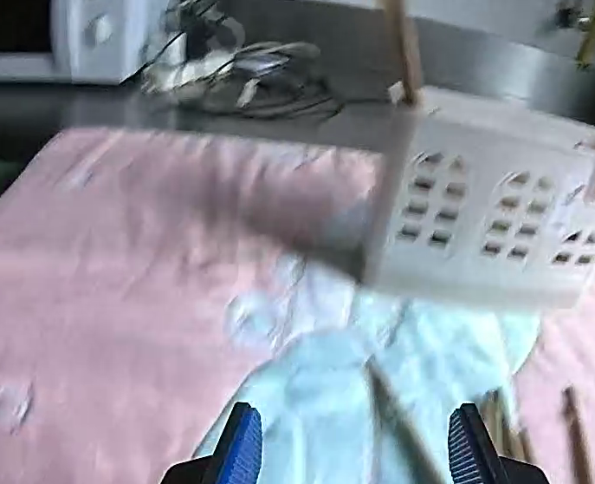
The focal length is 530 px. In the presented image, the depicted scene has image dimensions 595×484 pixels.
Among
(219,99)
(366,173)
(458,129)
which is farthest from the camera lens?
(219,99)

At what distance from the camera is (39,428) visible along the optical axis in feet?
0.836

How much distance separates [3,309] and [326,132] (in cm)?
48.9

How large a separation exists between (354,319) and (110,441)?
0.607 ft

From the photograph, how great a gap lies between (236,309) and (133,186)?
0.193 meters

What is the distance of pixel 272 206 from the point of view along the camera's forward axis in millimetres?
482

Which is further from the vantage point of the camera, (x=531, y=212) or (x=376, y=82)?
(x=376, y=82)

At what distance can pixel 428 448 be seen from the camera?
27.7 centimetres

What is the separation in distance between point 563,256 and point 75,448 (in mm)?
355

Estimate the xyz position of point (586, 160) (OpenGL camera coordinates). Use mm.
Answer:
(194, 58, -322)

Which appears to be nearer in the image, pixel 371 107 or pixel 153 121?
pixel 153 121

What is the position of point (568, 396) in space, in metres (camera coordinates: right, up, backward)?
(0.184, -0.104, -0.320)

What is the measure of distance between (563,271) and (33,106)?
703mm

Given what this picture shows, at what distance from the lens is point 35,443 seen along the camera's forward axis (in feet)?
0.806

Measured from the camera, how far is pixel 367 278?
39.6cm

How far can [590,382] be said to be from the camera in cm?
33.4

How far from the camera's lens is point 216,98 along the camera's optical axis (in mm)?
762

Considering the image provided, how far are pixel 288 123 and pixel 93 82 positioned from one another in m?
0.329

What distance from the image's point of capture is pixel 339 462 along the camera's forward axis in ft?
0.872

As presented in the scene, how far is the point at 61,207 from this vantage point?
0.439m

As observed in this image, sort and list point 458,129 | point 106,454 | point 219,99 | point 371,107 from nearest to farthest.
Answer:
point 106,454, point 458,129, point 219,99, point 371,107

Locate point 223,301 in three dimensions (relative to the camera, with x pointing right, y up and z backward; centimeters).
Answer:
(-5.2, -4.0, -36.5)

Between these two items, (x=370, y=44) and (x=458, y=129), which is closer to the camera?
(x=458, y=129)
